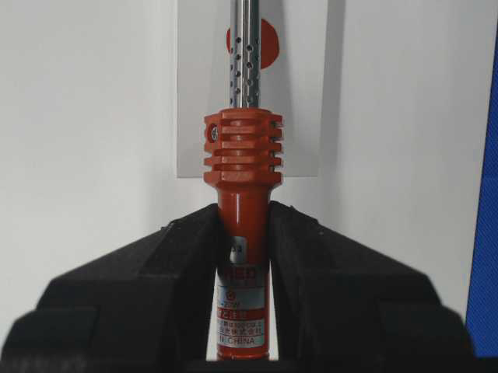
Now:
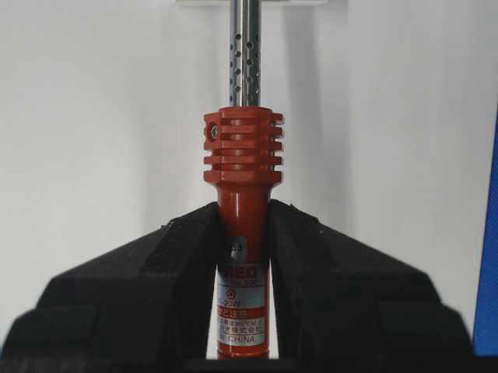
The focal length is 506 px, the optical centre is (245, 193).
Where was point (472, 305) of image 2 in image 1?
out of view
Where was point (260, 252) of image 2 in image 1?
moved
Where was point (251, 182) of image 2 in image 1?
moved
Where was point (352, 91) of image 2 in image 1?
hidden
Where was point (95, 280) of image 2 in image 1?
on the gripper
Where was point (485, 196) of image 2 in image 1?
hidden
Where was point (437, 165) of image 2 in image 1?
hidden
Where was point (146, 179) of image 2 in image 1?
hidden
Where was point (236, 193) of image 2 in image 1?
moved
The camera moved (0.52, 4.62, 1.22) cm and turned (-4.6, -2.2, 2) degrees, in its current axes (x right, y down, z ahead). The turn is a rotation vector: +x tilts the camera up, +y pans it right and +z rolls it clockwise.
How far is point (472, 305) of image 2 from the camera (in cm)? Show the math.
Match in image 1: out of view, so can't triangulate
Depth by eye ≈ 24.8 cm
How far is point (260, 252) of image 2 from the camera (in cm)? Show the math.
Match in image 1: it moved, so can't triangulate
Depth by eye ≈ 15.1 cm
